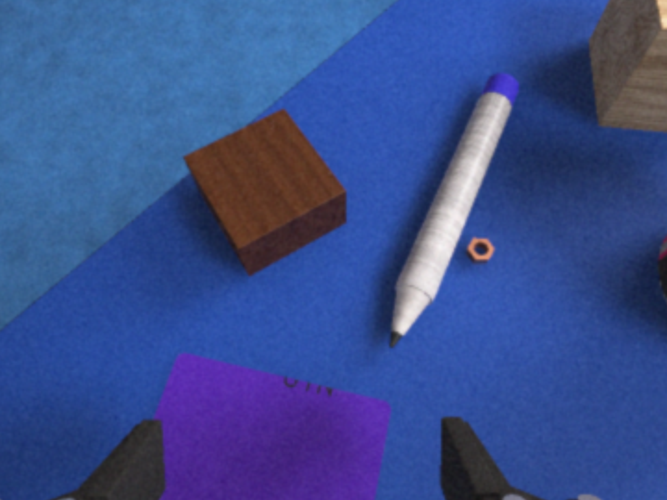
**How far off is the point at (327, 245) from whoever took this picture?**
230 mm

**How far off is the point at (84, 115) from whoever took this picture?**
1374 mm

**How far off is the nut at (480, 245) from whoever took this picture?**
226 mm

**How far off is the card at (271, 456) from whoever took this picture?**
192 mm

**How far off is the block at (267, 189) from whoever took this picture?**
212 mm

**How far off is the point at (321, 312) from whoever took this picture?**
217 mm

